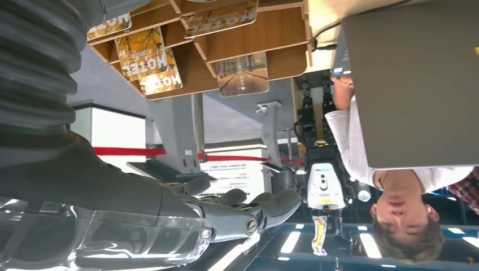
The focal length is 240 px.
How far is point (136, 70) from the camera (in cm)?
24.0
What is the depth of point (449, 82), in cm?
28.6
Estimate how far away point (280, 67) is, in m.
0.248
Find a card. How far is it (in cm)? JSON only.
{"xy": [242, 71], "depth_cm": 25.0}
